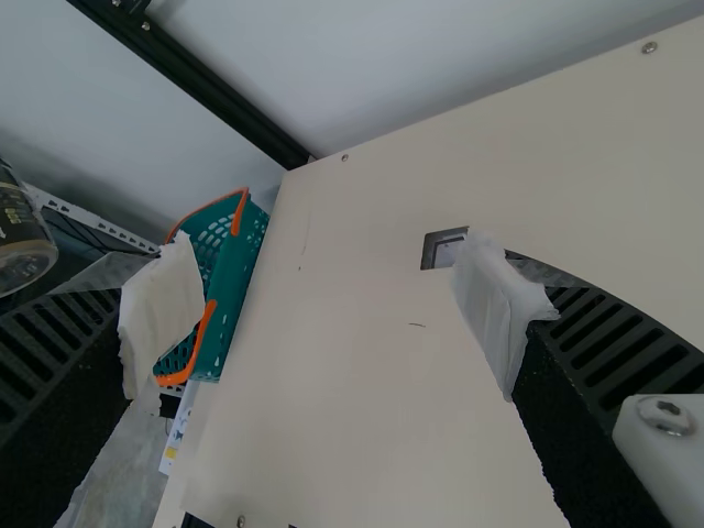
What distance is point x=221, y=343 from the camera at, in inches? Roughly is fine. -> Approx. 29 in.
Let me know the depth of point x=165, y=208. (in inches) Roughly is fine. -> Approx. 51 in.
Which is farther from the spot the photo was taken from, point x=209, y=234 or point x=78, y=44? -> Point x=209, y=234.
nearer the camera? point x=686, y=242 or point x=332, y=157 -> Point x=686, y=242.
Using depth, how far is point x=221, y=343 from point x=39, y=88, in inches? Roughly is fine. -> Approx. 26 in.
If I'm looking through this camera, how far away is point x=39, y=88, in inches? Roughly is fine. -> Approx. 34 in.
